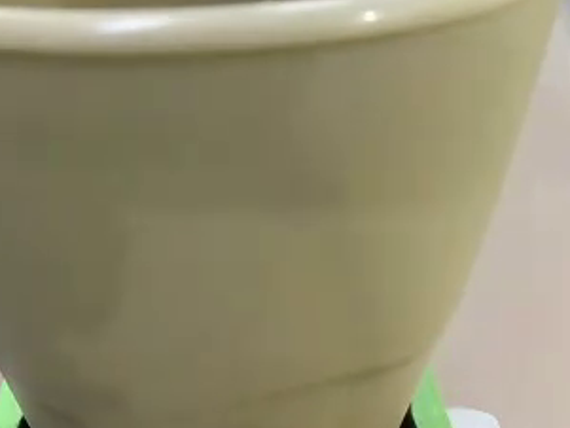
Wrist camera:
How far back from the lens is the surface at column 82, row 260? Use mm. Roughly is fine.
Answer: 59
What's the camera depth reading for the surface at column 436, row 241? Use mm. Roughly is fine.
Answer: 69
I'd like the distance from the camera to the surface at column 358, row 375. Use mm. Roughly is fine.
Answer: 80
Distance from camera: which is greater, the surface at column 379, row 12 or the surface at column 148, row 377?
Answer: surface at column 148, row 377
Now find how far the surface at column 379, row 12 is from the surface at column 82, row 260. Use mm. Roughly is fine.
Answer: 33
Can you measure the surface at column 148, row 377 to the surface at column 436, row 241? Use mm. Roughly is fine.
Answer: 33
